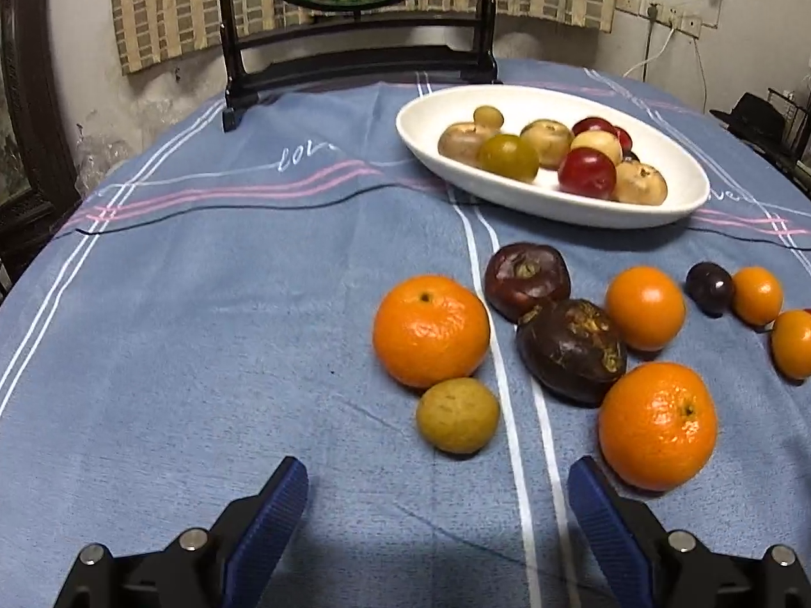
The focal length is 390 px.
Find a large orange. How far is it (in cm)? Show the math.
Location: (430, 328)
Endpoints: (374, 347), (486, 313)
Span in pixels = √((486 - 374)² + (347 - 313)²) = 117 px
Real span ≈ 4.3 cm
Distance from the camera = focal length × real span / span in pixels = 390 × 4.3 / 117 = 14.3 cm
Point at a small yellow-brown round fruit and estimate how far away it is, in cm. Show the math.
Location: (459, 412)
Endpoints: (430, 388), (486, 444)
Span in pixels = √((486 - 430)² + (444 - 388)²) = 79 px
Real span ≈ 2.7 cm
Distance from the camera = focal length × real span / span in pixels = 390 × 2.7 / 79 = 13.3 cm
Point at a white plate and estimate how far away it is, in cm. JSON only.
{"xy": [423, 118], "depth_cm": 29.0}
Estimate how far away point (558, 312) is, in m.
0.150
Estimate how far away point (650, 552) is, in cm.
6.8
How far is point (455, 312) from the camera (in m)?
0.140
